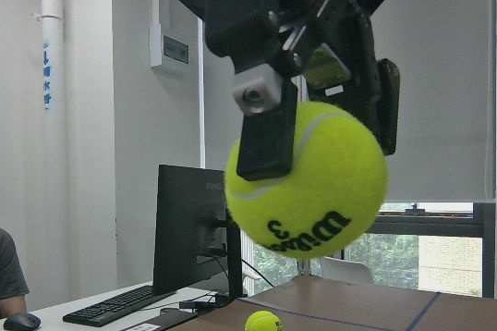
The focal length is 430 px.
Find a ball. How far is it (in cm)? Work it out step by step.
Position in the image: (307, 214)
Edges: (239, 225), (376, 142)
Size in the image = √((376 - 239)² + (225 - 142)²) = 160 px
True size ≈ 7.7 cm
Depth = focal length × true size / size in the image = 430 × 7.7 / 160 = 20.7 cm
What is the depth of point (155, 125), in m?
2.632
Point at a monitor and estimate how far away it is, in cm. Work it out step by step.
Position in the image: (198, 235)
Edges: (198, 281), (202, 168)
Size in the image = √((202 - 198)² + (281 - 168)²) = 113 px
True size ≈ 31.6 cm
Depth = focal length × true size / size in the image = 430 × 31.6 / 113 = 120.2 cm
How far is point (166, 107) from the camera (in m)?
2.702
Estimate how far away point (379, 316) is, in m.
0.942
